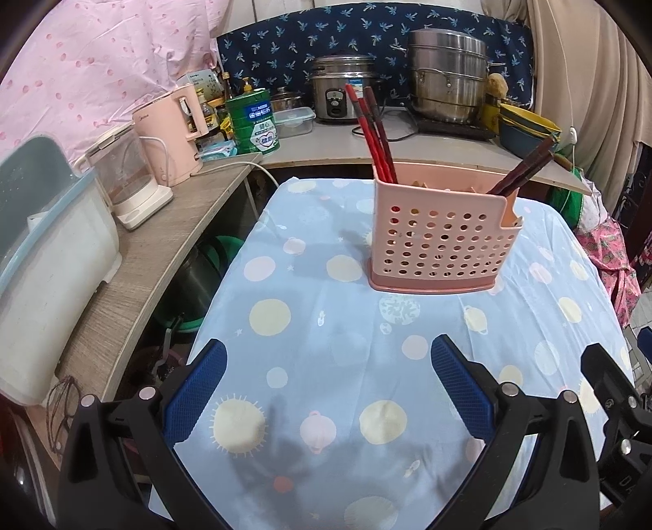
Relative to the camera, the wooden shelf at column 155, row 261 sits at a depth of 33.5 cm.
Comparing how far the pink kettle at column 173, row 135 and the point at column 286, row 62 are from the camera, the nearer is the pink kettle at column 173, row 135.
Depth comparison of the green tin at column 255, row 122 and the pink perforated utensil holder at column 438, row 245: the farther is the green tin.
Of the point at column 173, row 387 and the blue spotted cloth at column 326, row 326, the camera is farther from the blue spotted cloth at column 326, row 326.
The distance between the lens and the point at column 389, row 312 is 28.7 cm.
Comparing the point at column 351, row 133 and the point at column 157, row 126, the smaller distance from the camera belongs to the point at column 157, row 126.
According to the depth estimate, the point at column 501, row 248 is 24.9 cm from the camera.
